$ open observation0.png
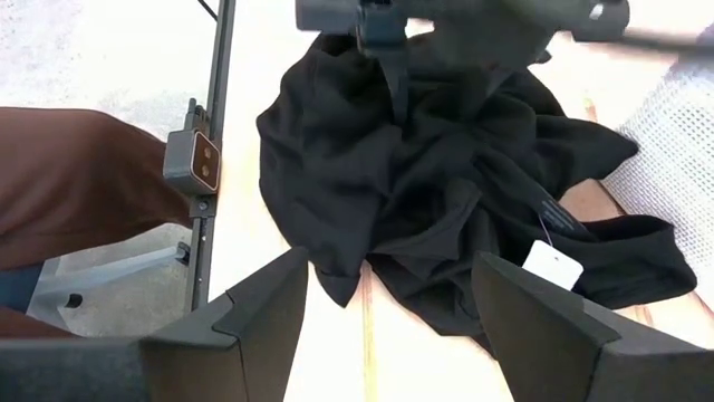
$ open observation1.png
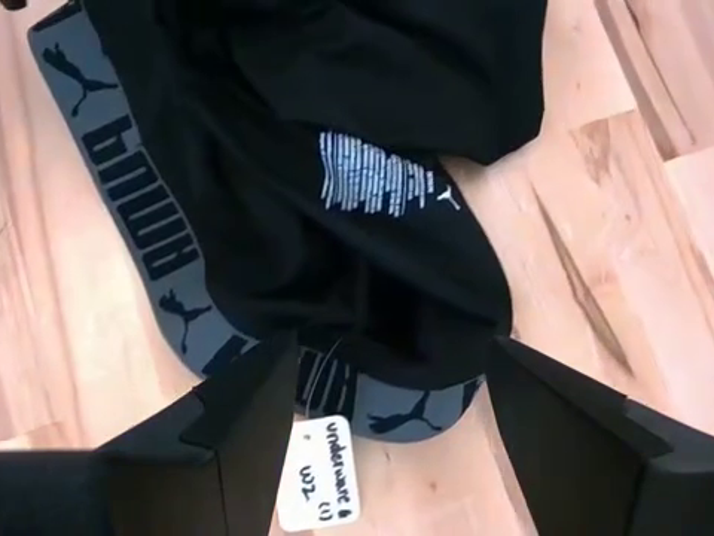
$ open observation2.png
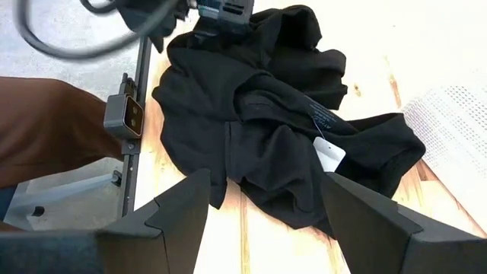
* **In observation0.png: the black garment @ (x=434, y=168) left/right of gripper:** right
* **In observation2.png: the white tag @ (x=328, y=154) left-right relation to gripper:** right
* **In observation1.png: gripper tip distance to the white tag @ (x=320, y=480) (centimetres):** 12.8
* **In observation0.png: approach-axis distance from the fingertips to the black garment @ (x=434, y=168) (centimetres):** 16.4
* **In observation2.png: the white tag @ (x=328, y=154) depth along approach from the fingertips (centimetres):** 15.9
